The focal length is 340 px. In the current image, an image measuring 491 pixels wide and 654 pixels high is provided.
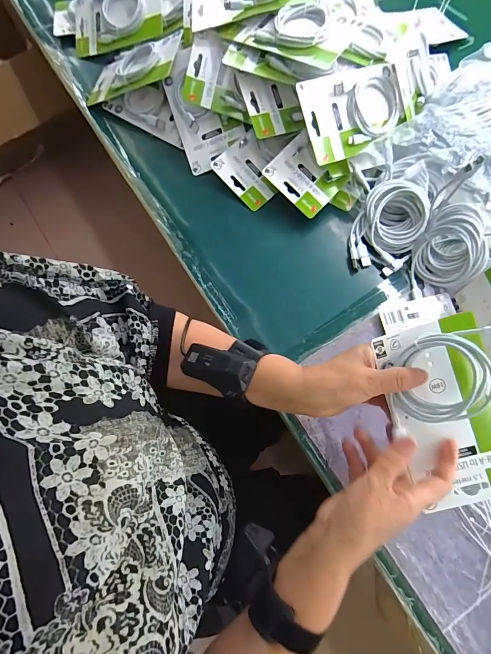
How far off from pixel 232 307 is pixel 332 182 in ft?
0.797

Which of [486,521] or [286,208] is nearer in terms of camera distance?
[486,521]

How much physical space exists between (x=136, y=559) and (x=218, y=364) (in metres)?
0.159

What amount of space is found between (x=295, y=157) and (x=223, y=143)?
0.403ft

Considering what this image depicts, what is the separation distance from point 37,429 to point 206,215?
0.430 m

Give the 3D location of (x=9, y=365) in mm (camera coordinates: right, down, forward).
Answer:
(-134, 24, 201)

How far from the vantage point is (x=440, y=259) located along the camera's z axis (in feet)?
1.569

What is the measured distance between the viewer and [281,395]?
0.334 metres

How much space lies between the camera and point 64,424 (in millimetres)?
212

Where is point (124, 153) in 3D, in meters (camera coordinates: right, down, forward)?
(-0.194, -0.276, 0.608)

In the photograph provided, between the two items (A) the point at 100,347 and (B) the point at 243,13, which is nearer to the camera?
(A) the point at 100,347

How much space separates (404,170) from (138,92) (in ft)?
1.487

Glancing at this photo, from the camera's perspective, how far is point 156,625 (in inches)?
7.23

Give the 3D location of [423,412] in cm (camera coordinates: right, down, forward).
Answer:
(16.8, 8.2, 29.9)

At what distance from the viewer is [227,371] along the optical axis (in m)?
0.296

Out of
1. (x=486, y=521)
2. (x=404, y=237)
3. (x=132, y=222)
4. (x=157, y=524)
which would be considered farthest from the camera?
(x=132, y=222)

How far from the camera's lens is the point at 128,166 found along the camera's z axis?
0.596 meters

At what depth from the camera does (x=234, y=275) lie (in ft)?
1.677

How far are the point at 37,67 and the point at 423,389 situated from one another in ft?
5.562

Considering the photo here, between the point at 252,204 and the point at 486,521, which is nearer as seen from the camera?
the point at 486,521

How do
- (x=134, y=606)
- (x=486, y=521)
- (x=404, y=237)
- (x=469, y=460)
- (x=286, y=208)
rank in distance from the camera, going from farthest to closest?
(x=286, y=208)
(x=404, y=237)
(x=486, y=521)
(x=469, y=460)
(x=134, y=606)

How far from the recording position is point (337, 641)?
156.9 cm

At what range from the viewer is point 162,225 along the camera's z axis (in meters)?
0.548
